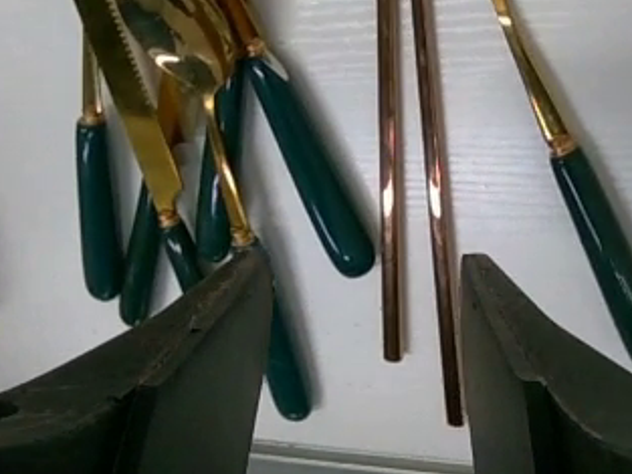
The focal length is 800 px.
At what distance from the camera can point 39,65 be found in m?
0.298

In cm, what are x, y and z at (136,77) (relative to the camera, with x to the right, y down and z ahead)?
(-5.9, -5.3, 26.7)

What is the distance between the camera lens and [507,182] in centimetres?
24.2

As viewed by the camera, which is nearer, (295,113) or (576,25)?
(576,25)

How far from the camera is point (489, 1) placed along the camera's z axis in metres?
0.217

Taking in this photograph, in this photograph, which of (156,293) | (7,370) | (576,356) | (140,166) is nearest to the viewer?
(576,356)

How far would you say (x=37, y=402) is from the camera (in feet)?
0.273

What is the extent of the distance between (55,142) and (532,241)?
0.605 ft

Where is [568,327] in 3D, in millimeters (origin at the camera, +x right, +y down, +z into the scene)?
(83, 30, 258)

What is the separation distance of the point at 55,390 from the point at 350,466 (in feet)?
0.863

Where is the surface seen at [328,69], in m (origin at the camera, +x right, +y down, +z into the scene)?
(0.004, -0.053, 0.249)

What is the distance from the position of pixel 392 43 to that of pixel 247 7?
0.049 metres

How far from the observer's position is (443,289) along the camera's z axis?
0.267 meters

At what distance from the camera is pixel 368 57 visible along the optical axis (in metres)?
0.241

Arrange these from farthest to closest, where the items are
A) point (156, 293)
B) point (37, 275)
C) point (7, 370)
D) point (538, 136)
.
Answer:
point (7, 370), point (37, 275), point (156, 293), point (538, 136)

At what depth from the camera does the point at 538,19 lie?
213 millimetres

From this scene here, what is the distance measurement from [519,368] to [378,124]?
169 millimetres

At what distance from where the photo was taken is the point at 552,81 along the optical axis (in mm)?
220

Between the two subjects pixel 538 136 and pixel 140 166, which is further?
pixel 140 166

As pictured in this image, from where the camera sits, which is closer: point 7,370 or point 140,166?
point 140,166

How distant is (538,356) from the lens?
9.3 cm

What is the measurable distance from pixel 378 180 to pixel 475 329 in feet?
0.473
